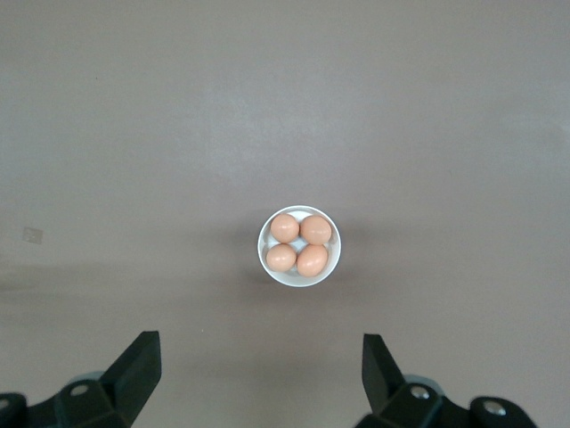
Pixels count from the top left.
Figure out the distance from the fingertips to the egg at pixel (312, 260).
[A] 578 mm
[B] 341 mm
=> [B] 341 mm
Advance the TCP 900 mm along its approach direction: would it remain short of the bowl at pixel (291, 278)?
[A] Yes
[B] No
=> [B] No
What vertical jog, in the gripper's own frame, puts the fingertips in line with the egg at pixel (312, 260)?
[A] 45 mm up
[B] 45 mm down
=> [B] 45 mm down
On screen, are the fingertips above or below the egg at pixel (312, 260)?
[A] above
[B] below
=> [B] below
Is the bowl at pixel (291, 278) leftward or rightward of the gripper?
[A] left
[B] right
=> [B] right
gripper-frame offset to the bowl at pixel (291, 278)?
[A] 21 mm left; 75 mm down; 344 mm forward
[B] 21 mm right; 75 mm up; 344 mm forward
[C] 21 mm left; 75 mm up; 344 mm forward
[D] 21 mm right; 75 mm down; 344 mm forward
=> [D] 21 mm right; 75 mm down; 344 mm forward
